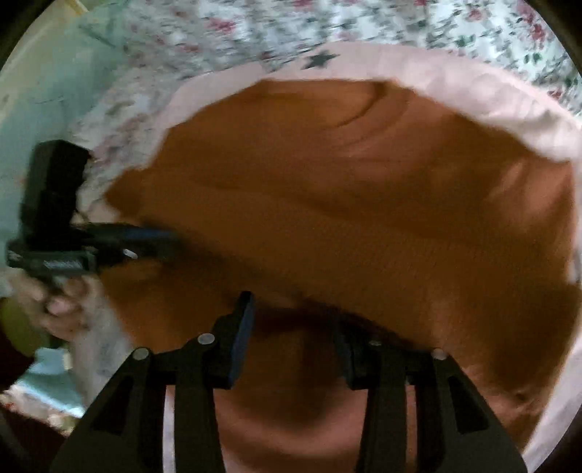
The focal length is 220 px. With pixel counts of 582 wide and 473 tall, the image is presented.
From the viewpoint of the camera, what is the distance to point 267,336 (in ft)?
0.440

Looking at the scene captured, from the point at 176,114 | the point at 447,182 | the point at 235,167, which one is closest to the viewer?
the point at 447,182

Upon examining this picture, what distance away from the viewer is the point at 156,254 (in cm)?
16.0

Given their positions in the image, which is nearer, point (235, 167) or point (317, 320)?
point (317, 320)

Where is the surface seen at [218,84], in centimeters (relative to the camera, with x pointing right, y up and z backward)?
(-11.7, 25.8, -29.4)

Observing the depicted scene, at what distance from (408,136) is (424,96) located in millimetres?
49

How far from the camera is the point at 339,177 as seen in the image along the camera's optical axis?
0.148 m

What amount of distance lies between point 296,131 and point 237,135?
6.5 centimetres

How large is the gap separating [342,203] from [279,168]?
6.1 centimetres

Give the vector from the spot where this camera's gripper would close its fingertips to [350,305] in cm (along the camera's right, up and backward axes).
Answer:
(2.8, 0.6, 3.0)

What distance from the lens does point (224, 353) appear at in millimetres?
74

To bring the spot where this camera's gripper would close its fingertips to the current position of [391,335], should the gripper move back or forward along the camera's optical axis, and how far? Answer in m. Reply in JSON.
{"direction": "back", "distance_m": 0.046}

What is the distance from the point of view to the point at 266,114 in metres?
0.199

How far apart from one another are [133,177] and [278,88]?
0.217 m

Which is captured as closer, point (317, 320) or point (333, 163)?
point (317, 320)

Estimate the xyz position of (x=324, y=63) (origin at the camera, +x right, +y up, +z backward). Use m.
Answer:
(0.040, 0.199, -0.193)

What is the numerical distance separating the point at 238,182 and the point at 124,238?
106 mm

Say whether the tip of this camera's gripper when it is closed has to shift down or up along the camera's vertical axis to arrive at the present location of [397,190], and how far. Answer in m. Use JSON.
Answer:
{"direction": "up", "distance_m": 0.068}

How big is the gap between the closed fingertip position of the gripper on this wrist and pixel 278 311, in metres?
0.015

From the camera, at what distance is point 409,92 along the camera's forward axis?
0.137 metres

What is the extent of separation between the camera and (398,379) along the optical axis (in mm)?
56

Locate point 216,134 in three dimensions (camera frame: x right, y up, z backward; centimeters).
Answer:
(-8.2, 11.8, -22.2)

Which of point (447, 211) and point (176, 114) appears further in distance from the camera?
point (176, 114)

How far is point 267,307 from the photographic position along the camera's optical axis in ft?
0.461

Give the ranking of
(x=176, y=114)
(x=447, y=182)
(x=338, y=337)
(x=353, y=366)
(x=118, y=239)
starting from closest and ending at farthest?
(x=353, y=366) → (x=338, y=337) → (x=447, y=182) → (x=118, y=239) → (x=176, y=114)

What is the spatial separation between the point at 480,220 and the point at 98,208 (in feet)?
2.154

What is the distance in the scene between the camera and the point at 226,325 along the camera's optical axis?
9.0 cm
